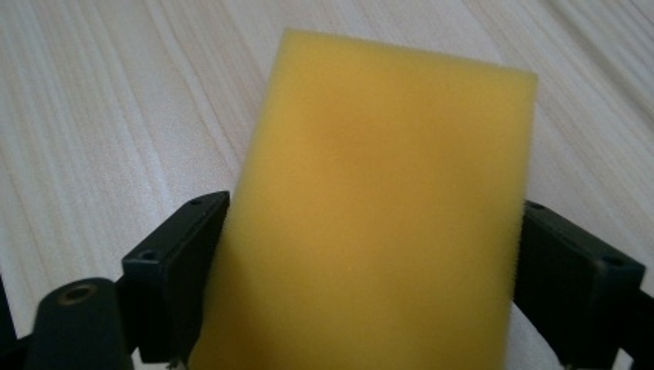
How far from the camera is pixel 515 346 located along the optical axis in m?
0.100

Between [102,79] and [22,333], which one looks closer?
[22,333]

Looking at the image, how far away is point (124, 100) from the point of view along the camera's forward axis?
125 millimetres

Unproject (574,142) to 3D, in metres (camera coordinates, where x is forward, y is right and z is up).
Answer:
(0.115, 0.086, 0.015)

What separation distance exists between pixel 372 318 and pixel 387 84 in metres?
0.055

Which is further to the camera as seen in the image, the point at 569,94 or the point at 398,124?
the point at 569,94

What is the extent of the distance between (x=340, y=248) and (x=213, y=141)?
6.8 centimetres

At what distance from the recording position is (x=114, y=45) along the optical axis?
5.15 inches

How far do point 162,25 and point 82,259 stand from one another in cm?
9.3

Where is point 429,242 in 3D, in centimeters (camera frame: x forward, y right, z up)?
(7.6, 2.4, -1.3)

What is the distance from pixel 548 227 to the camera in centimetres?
7.3

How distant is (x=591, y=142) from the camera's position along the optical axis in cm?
11.5

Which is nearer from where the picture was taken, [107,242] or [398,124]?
[398,124]

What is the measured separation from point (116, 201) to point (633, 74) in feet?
0.620

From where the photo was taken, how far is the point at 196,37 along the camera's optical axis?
130 mm

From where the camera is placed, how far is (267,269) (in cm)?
7.7

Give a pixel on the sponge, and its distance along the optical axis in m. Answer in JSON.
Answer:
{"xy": [386, 215], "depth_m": 0.077}

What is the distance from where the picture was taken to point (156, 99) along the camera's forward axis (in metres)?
0.124
